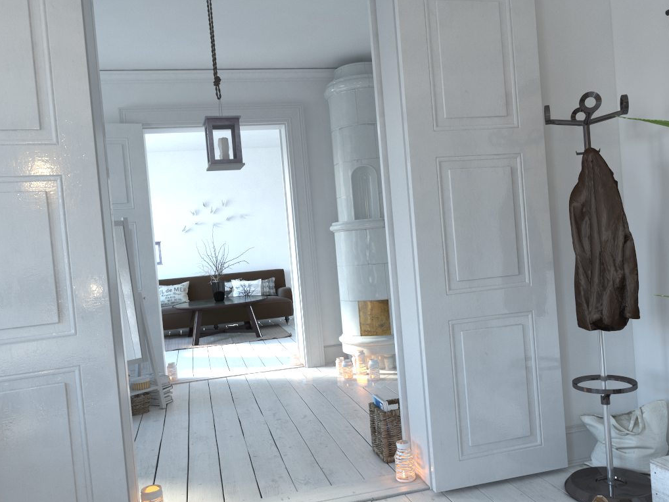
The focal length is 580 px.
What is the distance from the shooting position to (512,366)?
264 centimetres

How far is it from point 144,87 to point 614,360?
438 centimetres

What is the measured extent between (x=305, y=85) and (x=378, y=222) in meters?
1.59

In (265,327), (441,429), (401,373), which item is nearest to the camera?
(441,429)

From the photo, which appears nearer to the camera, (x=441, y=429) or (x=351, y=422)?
(x=441, y=429)

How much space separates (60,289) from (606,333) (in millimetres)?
2466

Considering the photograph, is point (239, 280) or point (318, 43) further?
point (239, 280)

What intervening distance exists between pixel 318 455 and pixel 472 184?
1.68 metres

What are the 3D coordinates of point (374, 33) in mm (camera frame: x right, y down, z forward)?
(197, -1063, 2869)

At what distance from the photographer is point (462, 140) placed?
8.48 feet

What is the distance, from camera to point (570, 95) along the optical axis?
2814 millimetres

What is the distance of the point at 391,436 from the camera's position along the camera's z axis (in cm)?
300

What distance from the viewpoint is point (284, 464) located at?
3.08m

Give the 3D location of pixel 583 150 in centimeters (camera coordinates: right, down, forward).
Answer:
(120, -48, 283)

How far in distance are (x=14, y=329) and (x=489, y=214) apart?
1.98 meters

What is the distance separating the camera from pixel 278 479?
9.48ft

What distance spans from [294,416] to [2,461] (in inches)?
84.0

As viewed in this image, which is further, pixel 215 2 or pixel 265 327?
pixel 265 327

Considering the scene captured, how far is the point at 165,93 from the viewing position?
17.4 ft

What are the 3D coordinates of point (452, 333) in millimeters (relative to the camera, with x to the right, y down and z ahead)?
(521, 363, 2569)

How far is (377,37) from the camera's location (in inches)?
113

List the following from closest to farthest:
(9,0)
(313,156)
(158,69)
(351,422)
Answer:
(9,0) → (351,422) → (158,69) → (313,156)

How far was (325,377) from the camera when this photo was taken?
503 cm
